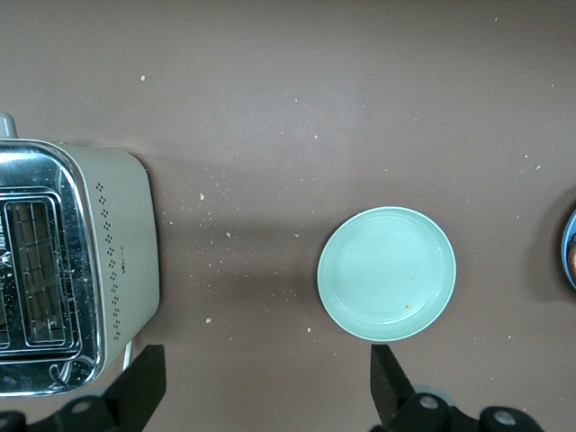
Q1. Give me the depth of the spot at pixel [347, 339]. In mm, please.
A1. 532

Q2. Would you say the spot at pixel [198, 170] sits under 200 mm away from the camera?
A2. nope

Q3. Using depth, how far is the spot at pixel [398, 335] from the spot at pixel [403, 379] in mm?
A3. 432

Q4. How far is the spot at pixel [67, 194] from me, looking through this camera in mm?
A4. 308

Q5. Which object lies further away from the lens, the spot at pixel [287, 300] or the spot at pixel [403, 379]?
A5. spot at pixel [287, 300]

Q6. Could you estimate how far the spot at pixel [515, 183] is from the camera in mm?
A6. 503

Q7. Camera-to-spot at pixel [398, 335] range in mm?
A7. 517

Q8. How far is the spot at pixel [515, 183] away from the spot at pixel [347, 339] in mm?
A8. 338

